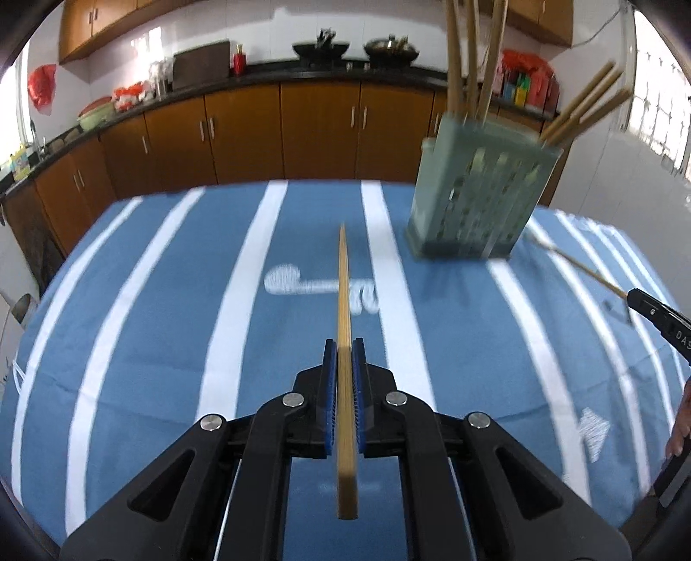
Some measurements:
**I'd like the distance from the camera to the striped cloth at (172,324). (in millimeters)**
190

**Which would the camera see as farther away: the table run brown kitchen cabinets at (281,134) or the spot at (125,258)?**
table run brown kitchen cabinets at (281,134)

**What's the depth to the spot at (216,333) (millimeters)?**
189

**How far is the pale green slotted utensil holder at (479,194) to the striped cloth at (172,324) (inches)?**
11.4

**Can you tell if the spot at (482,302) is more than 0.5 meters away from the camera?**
no

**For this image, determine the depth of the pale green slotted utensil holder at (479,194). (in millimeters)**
208

